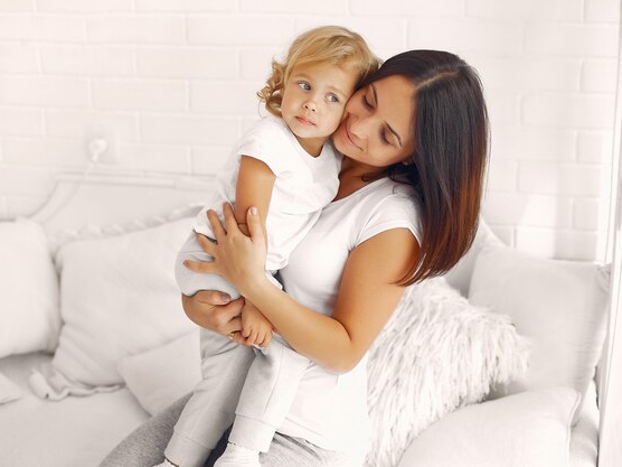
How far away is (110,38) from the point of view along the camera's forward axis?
2.34m

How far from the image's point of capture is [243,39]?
2241mm

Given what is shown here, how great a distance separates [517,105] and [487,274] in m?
0.49

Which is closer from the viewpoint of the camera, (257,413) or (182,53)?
(257,413)

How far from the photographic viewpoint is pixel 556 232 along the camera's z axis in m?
2.16

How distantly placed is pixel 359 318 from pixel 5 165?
5.65 ft

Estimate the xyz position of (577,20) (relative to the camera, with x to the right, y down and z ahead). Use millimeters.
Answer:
(721, -574, 2015)

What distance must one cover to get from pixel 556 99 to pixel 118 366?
143cm

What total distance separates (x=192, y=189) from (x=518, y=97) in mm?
1027

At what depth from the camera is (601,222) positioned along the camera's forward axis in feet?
6.97

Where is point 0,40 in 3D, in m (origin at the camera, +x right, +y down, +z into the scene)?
(-1.01, -0.63, 2.42)

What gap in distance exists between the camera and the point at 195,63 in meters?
2.29

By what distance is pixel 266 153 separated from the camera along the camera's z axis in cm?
125

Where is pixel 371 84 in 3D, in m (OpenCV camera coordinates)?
(0.11, -0.26, 1.29)

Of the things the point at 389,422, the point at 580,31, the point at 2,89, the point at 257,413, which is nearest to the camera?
the point at 257,413

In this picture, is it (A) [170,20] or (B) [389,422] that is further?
(A) [170,20]

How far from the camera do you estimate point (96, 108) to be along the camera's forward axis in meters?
2.40

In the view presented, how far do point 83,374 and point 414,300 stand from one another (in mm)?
979

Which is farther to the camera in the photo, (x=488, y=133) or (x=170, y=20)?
(x=170, y=20)

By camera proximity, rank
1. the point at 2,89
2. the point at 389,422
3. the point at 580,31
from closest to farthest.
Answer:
the point at 389,422, the point at 580,31, the point at 2,89

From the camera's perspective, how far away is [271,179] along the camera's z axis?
126 cm

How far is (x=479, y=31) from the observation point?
2078 mm

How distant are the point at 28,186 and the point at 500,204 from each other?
1560mm
